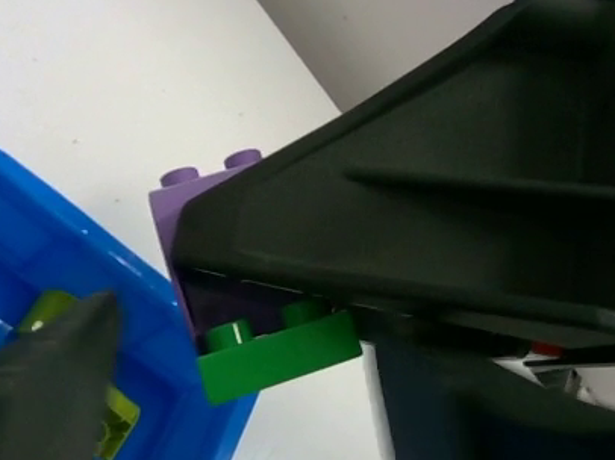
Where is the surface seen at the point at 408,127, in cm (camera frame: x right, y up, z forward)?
(2.0, 2.0, 11.9)

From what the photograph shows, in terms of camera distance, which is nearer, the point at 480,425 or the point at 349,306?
the point at 480,425

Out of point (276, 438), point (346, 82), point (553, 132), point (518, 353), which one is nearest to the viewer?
point (553, 132)

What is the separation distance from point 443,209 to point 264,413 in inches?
13.79

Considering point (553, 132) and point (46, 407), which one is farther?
point (553, 132)

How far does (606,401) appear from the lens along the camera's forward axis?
736 mm

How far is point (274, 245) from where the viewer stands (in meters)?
0.111

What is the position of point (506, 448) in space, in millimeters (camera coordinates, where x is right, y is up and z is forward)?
(21, -23, 64)

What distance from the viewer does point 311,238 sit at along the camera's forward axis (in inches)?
4.41

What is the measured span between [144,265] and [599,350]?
0.240 metres

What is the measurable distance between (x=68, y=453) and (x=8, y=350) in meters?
0.023

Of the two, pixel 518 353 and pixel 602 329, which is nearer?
pixel 602 329

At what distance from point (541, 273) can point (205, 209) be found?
6.4cm

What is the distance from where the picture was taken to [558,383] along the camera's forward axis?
0.724 metres

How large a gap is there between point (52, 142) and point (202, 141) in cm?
12.7

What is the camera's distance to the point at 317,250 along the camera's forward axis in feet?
0.365

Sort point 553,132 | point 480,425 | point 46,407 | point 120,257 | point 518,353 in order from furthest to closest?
point 120,257, point 518,353, point 553,132, point 46,407, point 480,425

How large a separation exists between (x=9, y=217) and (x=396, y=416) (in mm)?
262

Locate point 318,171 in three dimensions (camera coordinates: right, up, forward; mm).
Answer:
(2, 11, 116)

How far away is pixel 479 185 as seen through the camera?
0.110 metres

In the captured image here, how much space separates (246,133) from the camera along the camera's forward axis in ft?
1.721

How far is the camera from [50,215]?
29.3 centimetres

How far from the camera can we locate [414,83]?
0.389ft
